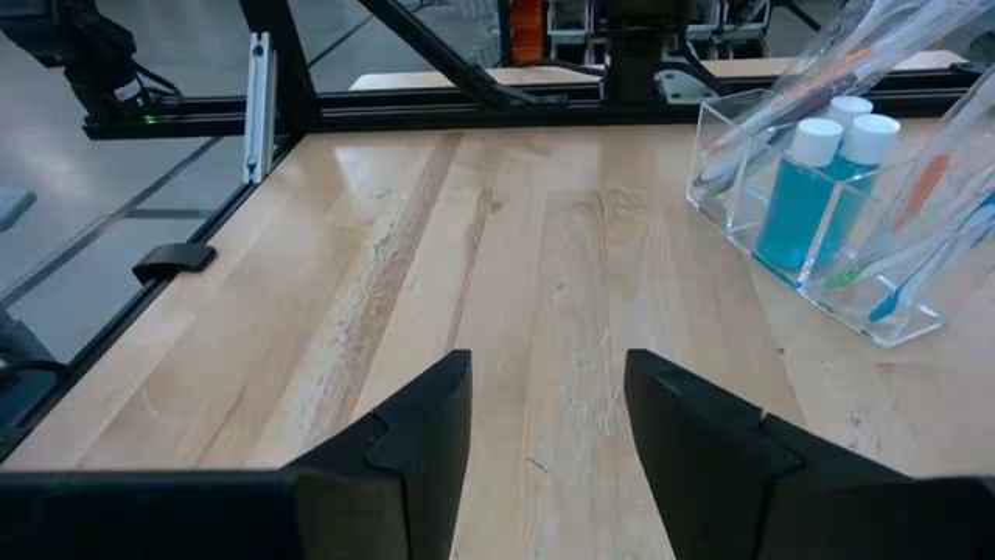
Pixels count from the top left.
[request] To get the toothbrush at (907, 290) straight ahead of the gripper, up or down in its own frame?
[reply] down
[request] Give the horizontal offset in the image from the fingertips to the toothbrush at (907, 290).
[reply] right by 20.6 cm
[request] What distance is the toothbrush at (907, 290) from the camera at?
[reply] 26.4 cm
